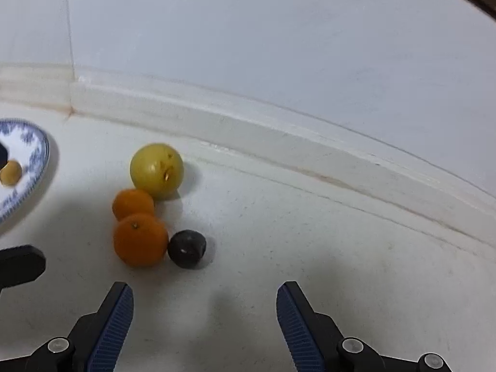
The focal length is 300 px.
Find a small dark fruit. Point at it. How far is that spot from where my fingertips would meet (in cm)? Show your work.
Where the fingertips would meet: at (207, 288), depth: about 12.9 cm
Small dark fruit: at (188, 244), depth: about 21.0 cm
Ahead = object depth - fingertip depth = 21.0 - 12.9 = 8.1 cm
Right of the fingertips: about -1.3 cm
Down from the fingertips: about -1.0 cm
Distance = sqrt(ahead^2 + right^2 + down^2) = sqrt(8.1^2 + (-1.3)^2 + (-1.0)^2) = 8.3 cm
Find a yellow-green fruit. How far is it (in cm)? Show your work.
Location: (156, 165)
Edges: (134, 155), (180, 183)
Apparent span = sqrt((180 - 134)^2 + (183 - 155)^2) = 54 px
Physical span: about 4.7 cm
Distance = focal length * physical span / apparent span = 300 * 4.7 / 54 = 26.1 cm
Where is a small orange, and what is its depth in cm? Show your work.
Location: (140, 237)
Edges: (113, 240), (168, 240)
Apparent span = 168 - 113 = 55 px
Physical span: about 4.0 cm
Distance = focal length * physical span / apparent span = 300 * 4.0 / 55 = 21.8 cm
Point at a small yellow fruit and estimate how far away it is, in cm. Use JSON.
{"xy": [11, 172], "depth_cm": 25.2}
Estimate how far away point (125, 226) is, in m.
0.207
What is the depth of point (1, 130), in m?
0.316
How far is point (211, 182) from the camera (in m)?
0.293
